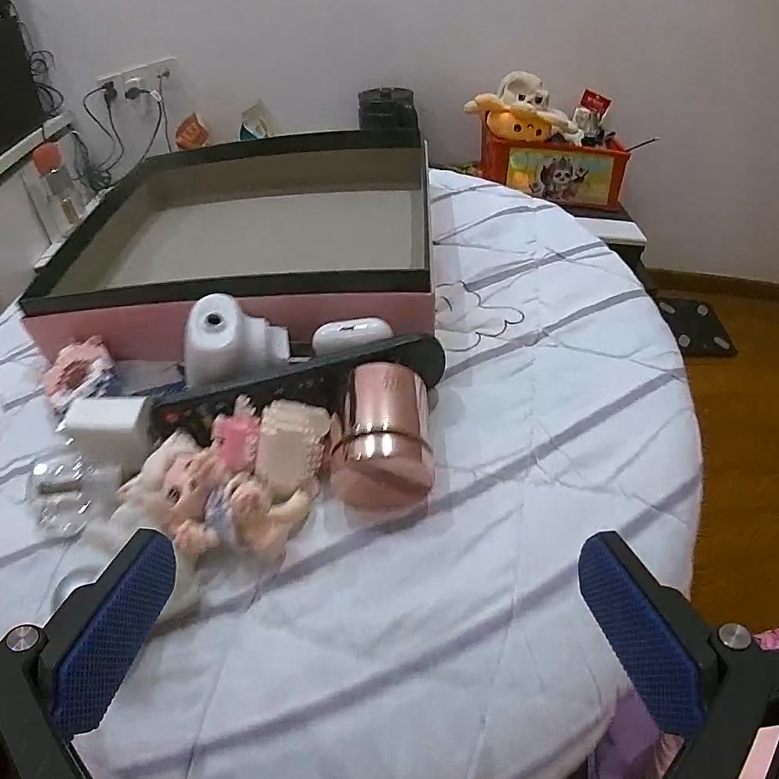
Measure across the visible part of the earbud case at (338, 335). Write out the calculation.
Real span ≈ 4.0 cm
Opposite edges: (312, 343), (386, 323)
Apparent span = √((386 - 312)² + (343 - 323)²) = 77 px
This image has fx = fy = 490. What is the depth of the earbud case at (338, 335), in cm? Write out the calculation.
Distance from the camera = focal length × real span / apparent span = 490 × 4.0 / 77 = 25.5 cm
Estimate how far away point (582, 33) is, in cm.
86.6
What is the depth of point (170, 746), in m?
0.147
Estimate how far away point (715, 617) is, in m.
0.758
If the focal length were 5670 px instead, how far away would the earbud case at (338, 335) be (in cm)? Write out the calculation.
Distance from the camera = focal length × real span / apparent span = 5670 × 4.0 / 77 = 294.5 cm
